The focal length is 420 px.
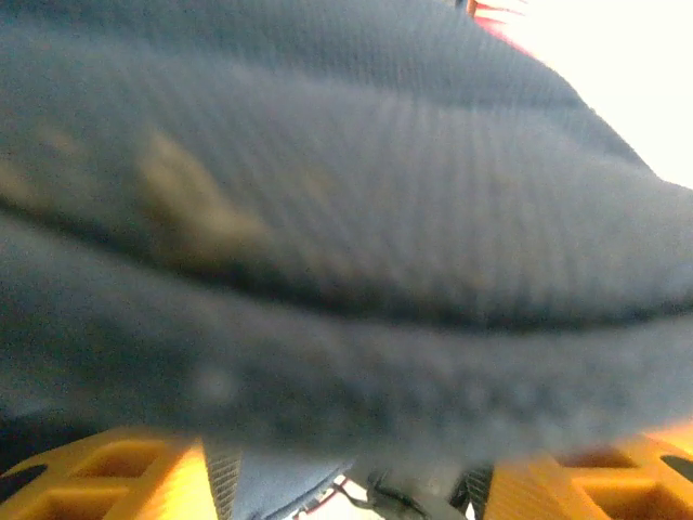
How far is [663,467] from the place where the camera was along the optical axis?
60mm

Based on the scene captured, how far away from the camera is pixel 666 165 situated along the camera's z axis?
1.804ft

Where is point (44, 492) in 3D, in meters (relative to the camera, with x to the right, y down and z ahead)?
(-0.041, 0.033, 0.058)

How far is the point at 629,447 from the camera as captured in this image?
6.5cm

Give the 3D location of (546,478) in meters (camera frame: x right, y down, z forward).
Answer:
(0.029, 0.031, 0.059)

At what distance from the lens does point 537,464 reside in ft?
0.205

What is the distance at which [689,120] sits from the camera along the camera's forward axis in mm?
537

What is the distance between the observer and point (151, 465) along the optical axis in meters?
0.067

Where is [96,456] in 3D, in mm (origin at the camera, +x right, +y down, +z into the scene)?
(-40, 32, 67)

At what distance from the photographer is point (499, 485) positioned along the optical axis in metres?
0.071

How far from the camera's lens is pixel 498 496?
72 mm

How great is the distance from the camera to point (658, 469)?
5.9cm
